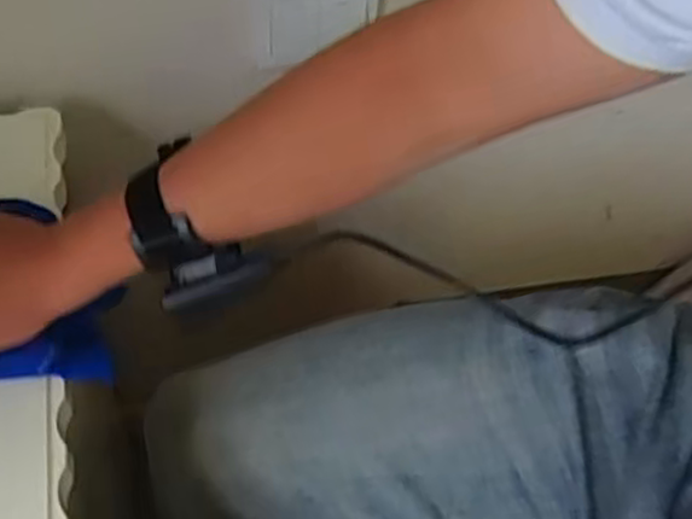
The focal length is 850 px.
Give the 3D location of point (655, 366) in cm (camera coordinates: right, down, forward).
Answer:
(17.4, 6.0, 49.9)

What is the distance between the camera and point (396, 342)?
1.794ft

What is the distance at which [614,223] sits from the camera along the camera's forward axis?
928 millimetres

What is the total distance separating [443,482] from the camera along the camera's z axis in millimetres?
516

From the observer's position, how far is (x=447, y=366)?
53.1 cm

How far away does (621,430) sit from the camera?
50.0 cm

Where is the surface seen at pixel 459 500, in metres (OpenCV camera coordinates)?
(0.066, 0.141, 0.514)

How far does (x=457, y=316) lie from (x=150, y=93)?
27.9 centimetres

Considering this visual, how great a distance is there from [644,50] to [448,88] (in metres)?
0.09

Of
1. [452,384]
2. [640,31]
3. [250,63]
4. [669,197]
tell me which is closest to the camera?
[640,31]

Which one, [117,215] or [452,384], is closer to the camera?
[117,215]

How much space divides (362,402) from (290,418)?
47 millimetres

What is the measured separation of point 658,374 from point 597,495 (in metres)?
0.08

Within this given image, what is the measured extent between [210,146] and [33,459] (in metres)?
0.39

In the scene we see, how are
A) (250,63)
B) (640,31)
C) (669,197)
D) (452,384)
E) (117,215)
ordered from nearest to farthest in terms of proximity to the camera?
(640,31)
(117,215)
(452,384)
(250,63)
(669,197)

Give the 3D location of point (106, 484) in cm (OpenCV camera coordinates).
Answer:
(-26.3, 24.7, 93.5)

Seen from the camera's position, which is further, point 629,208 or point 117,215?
point 629,208

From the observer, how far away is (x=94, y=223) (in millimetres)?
473

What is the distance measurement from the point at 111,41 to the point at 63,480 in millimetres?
284

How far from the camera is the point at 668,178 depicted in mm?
895

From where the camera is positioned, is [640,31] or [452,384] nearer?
[640,31]

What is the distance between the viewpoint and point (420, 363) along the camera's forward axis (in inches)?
21.05

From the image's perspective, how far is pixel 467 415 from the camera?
0.52m
